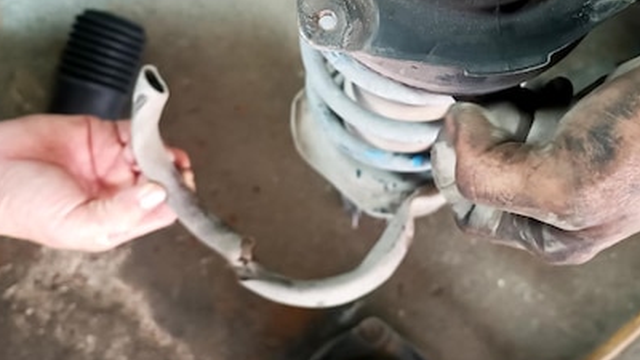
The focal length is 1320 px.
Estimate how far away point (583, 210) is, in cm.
71.5
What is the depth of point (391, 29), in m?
0.695
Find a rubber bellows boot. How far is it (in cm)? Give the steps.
Location: (98, 66)
Opposite edges: (80, 112), (117, 16)
Apparent span = √((117 − 80)² + (112 − 16)²) = 103 px
Physical span ≈ 9.0 cm
Distance from the camera = focal length × physical span ÷ apparent span = 1320 × 9.0 ÷ 103 = 115.3 cm
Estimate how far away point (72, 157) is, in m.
1.073
